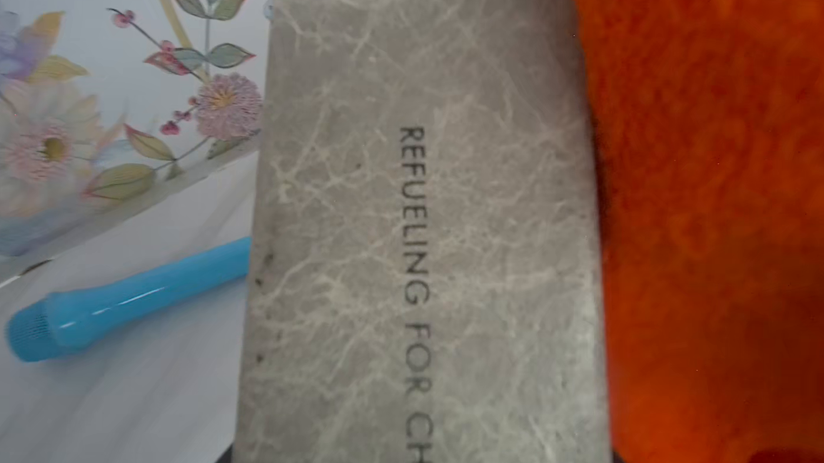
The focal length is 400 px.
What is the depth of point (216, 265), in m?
0.36
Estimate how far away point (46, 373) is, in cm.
32.0
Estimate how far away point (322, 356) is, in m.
0.07
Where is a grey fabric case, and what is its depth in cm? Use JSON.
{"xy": [421, 452], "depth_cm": 6.8}
